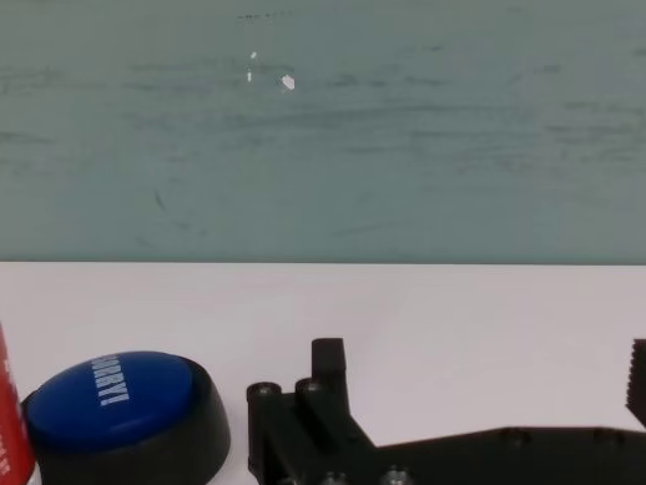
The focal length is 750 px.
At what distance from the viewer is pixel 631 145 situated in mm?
449

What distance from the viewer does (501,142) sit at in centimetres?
46.5

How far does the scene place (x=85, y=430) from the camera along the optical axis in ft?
0.90

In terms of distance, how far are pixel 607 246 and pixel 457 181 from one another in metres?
0.10

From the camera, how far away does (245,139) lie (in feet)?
1.66

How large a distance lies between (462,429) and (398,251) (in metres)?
0.20

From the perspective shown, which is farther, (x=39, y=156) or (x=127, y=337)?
(x=39, y=156)

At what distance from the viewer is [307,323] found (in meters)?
0.43

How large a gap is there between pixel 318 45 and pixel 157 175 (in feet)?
0.49

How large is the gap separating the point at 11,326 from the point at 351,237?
0.22 metres

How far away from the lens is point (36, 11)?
51.0cm

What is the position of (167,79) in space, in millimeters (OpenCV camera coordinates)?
(-104, -109, 504)

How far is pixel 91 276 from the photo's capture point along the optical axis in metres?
0.54

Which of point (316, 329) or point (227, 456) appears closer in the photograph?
point (227, 456)

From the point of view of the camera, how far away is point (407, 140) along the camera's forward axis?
18.83 inches

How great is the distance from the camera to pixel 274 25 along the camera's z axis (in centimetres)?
47.4

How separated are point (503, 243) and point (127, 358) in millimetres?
266

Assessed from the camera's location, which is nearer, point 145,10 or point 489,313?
point 489,313

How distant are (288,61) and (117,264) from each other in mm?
198

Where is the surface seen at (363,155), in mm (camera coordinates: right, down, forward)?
(26, -57, 489)

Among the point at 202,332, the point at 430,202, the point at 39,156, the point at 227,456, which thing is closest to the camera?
the point at 227,456

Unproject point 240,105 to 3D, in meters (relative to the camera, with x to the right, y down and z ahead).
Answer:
(-0.055, -0.091, 0.497)

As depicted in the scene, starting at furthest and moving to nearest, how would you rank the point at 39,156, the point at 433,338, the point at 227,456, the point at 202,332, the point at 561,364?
the point at 39,156, the point at 202,332, the point at 433,338, the point at 561,364, the point at 227,456
